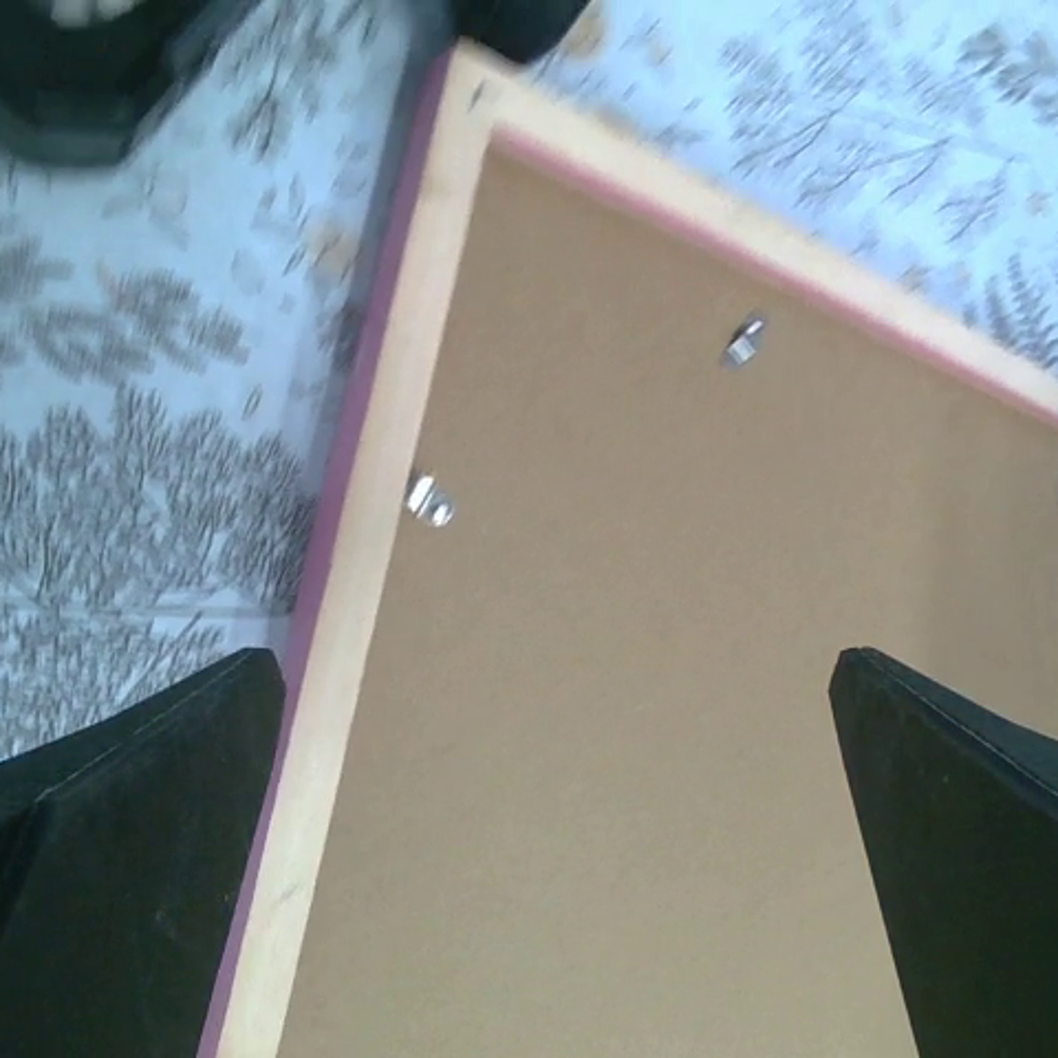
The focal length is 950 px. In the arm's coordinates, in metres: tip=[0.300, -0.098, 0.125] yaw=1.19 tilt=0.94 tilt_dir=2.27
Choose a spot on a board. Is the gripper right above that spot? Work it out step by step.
Board: pixel (560, 821)
Where the gripper would land: (343, 587)
Error right in the image ≈ 0.070 m
Error up in the image ≈ -0.076 m
Image right, in the arm's axes = (cos(yaw), sin(yaw)) = (cos(1.19), sin(1.19)) = (0.372, 0.928)
Image up, in the arm's axes = (-sin(yaw), cos(yaw)) = (-0.928, 0.372)
Move = error right × image right + error up × image up = 0.070 × (0.372, 0.928) + (-0.076) × (-0.928, 0.372) = (0.097, 0.037) m
Goal = tip + move = (0.300, -0.098) + (0.097, 0.037) = (0.397, -0.061) m
Distance to move = √(0.097² + 0.037²) = 0.104 m
Lined up (within 0.02 m)? 0.104 ≥ 0.02, so no
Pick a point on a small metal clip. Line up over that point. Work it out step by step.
Small metal clip: pixel (430, 505)
Where the gripper would land: (343, 587)
Error right in the image ≈ 0.028 m
Error up in the image ≈ 0.019 m
Image right, in the arm's axes = (cos(yaw), sin(yaw)) = (cos(1.19), sin(1.19)) = (0.372, 0.928)
Image up, in the arm's axes = (-sin(yaw), cos(yaw)) = (-0.928, 0.372)
Move = error right × image right + error up × image up = 0.028 × (0.372, 0.928) + 0.019 × (-0.928, 0.372) = (-0.007, 0.033) m
Goal = tip + move = (0.300, -0.098) + (-0.007, 0.033) = (0.293, -0.065) m
Distance to move = √((-0.007)² + 0.033²) = 0.034 m
Lined up before the move (within 0.02 m)? 0.034 ≥ 0.02, so no
